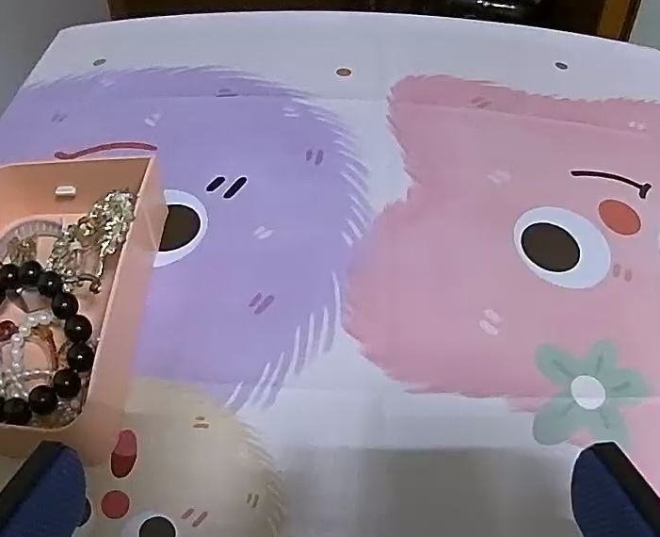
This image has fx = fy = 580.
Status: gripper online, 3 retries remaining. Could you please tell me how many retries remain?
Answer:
There are 3 retries remaining.
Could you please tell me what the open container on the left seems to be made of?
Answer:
It looks like plastic.
How much deeper does the spot at pixel (573, 226) sit in the image than the shallow pink plastic tray at (126, 305)? Measure in mm.
Answer:
80
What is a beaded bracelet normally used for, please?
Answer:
It is normally worn around the wrist as decoration.
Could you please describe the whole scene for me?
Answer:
A table is covered with a pale cloth or sheet printed with fuzzy purple, pink and cream cartoon creatures and a green flower. On the left sits an open container holding beaded jewellery and other trinkets. Two dark gripper tips show at the bottom corners.
